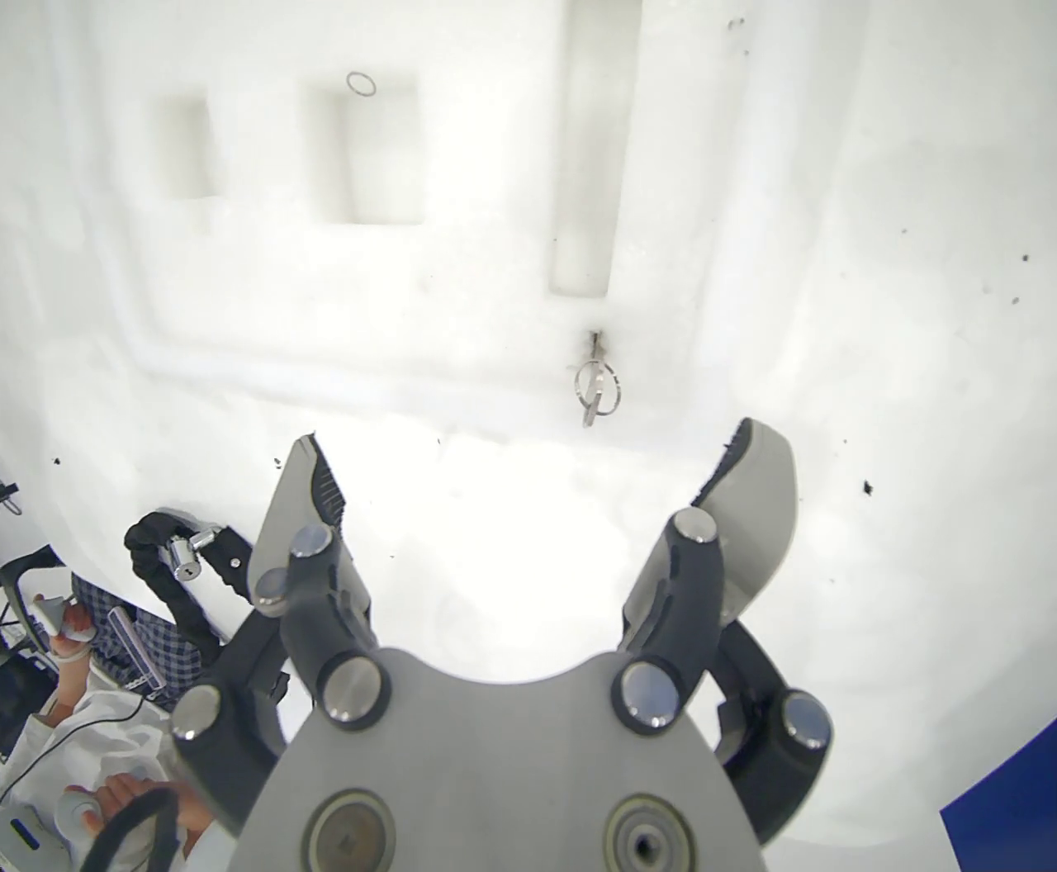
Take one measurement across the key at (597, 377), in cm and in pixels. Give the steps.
Actual size ≈ 1.7 cm
Opposite edges: (574, 383), (615, 373)
Size in pixels = √((615 − 574)² + (383 − 373)²) = 42 px
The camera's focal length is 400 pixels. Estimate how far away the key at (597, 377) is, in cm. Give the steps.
Depth = focal length × actual size ÷ size in pixels = 400 × 1.7 ÷ 42 = 16.2 cm
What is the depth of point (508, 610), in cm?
27.8
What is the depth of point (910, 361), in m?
0.15
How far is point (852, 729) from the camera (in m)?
0.24
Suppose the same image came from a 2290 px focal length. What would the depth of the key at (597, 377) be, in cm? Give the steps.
Depth = focal length × actual size ÷ size in pixels = 2290 × 1.7 ÷ 42 = 92.7 cm
